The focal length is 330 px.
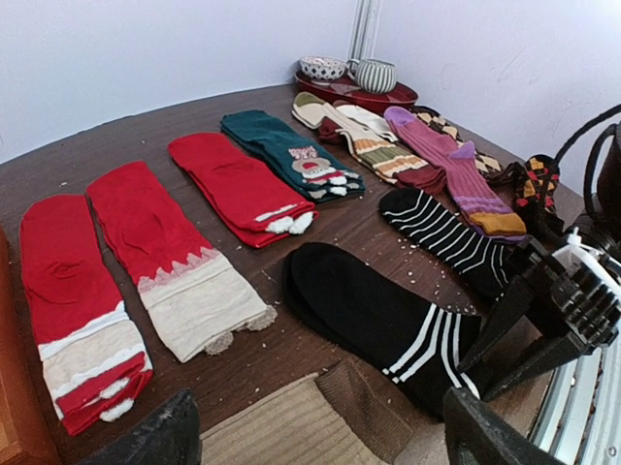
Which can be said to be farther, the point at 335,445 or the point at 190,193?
the point at 190,193

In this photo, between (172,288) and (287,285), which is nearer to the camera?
(172,288)

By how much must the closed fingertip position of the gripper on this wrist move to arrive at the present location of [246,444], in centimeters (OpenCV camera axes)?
(-4.3, 6.5, 6.9)

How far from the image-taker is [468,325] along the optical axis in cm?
24.8

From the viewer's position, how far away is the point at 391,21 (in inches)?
29.13

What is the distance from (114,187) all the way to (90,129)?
0.257 metres

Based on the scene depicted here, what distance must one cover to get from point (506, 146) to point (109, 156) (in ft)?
2.627

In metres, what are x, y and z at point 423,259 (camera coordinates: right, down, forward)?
(0.103, 0.017, 0.311)

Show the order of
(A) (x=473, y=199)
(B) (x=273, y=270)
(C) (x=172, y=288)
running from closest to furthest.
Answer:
(C) (x=172, y=288)
(B) (x=273, y=270)
(A) (x=473, y=199)

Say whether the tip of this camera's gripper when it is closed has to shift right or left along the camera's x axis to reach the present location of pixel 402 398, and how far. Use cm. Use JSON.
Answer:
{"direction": "right", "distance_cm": 5.6}

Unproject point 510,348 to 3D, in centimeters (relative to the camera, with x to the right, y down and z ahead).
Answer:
(16.6, 9.2, 23.9)

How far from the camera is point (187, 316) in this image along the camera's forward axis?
0.701 feet

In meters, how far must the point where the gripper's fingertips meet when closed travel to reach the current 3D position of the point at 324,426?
0.101

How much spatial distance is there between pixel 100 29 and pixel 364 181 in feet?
1.667

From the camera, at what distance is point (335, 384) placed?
7.61 inches

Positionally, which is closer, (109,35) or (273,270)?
(273,270)

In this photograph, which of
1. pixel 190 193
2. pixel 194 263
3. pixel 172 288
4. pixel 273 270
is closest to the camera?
pixel 172 288

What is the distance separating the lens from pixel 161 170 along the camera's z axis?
371 mm

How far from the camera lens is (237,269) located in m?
0.270

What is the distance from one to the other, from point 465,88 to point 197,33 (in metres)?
0.617

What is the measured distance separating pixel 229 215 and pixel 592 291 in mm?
291

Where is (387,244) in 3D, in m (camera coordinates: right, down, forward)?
(0.068, 0.002, 0.321)

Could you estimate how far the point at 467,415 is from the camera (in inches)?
3.06

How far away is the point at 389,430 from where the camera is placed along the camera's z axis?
6.89 inches

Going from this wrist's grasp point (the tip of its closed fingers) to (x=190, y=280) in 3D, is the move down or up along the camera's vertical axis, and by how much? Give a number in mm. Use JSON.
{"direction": "up", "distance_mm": 23}

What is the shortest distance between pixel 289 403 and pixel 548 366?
0.568 ft

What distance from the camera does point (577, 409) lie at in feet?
0.631
